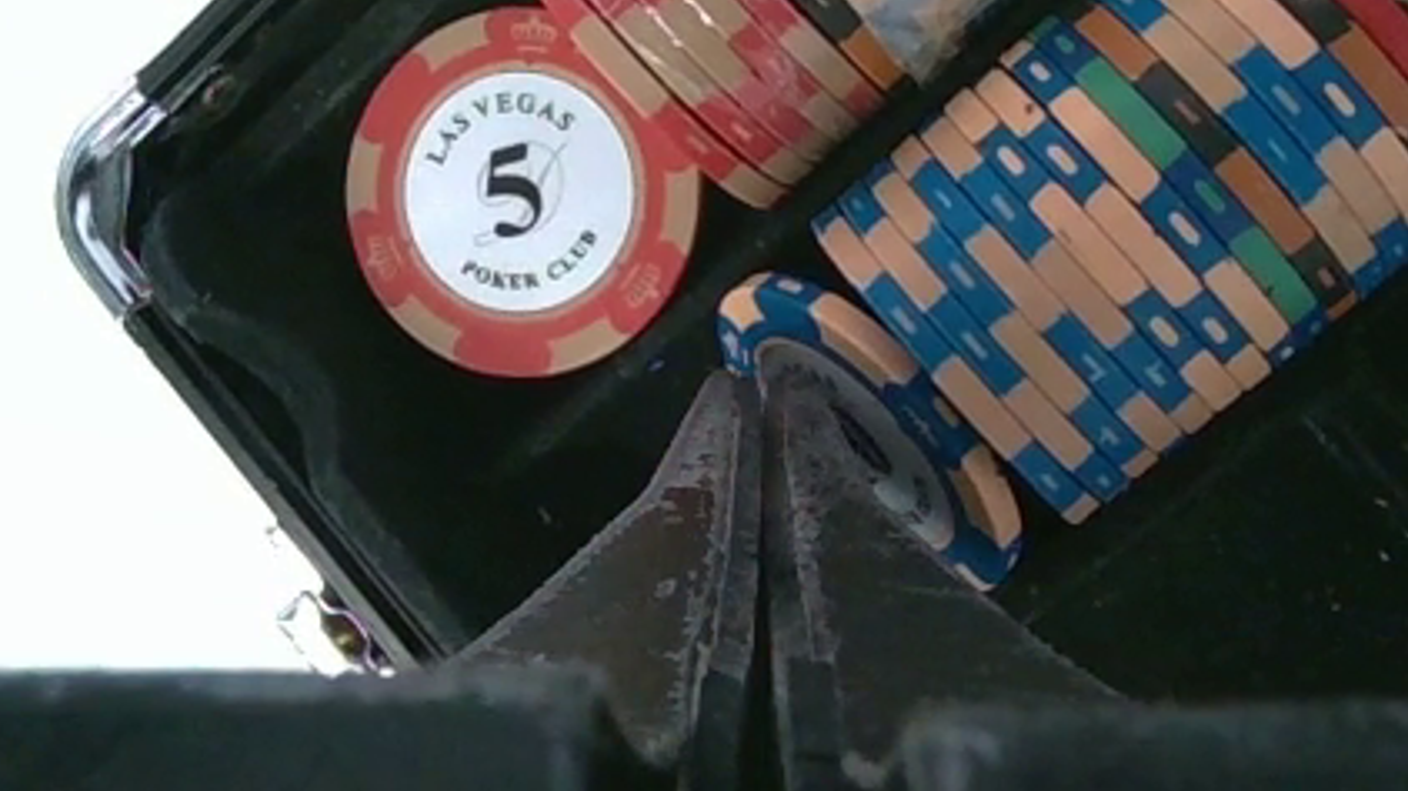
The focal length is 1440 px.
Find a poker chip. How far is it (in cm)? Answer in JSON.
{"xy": [515, 195], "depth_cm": 15.6}
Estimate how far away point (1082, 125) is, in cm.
12.6
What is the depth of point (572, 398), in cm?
15.7
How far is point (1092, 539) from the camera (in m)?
0.149
